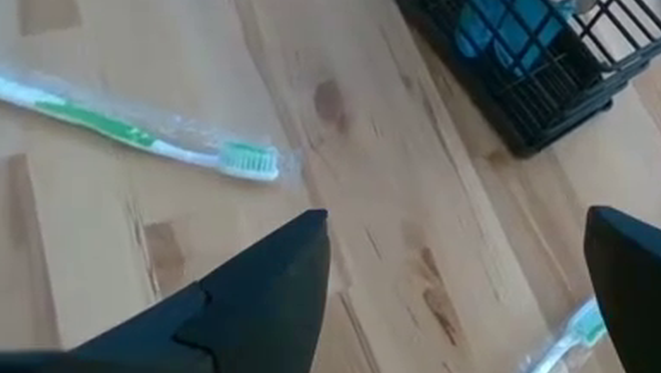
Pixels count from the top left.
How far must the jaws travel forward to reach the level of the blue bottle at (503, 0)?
0.190 m.
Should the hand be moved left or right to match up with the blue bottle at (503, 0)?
Right.
